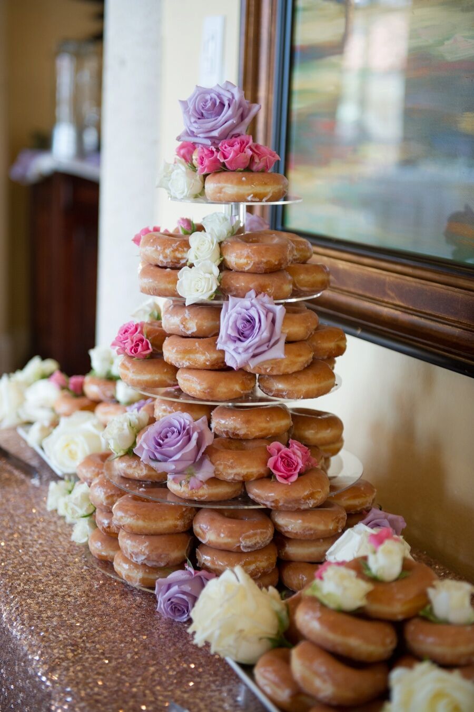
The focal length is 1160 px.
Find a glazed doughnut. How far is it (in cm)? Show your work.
Location: (345, 632)
Opposite edges: (296, 614), (393, 650)
Apparent size = √((393 − 296)² + (650 − 614)²) = 103 px
Real size ≈ 8.9 cm
Distance from the camera = focal length × real size / apparent size = 1160 × 8.9 / 103 = 100.2 cm
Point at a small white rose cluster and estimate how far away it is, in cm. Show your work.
Location: (72, 507)
Opposite edges: (59, 481), (88, 538)
Apparent size = √((88 − 59)² + (538 − 481)²) = 64 px
Real size ≈ 7.6 cm
Distance from the camera = focal length × real size / apparent size = 1160 × 7.6 / 64 = 137.8 cm
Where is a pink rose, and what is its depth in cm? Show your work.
Location: (284, 462)
Opposite edges: (274, 442), (294, 481)
Apparent size = √((294 − 274)² + (481 − 442)²) = 44 px
Real size ≈ 4.5 cm
Distance from the camera = focal length × real size / apparent size = 1160 × 4.5 / 44 = 118.6 cm
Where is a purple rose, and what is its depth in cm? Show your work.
Location: (216, 114)
Opposite edges: (177, 137), (259, 104)
Apparent size = √((259 − 177)² + (137 − 104)²) = 88 px
Real size ≈ 9.3 cm
Distance from the camera = focal length × real size / apparent size = 1160 × 9.3 / 88 = 122.6 cm
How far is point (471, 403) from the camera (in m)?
1.328
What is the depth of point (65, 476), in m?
1.473
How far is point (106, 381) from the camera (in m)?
1.612
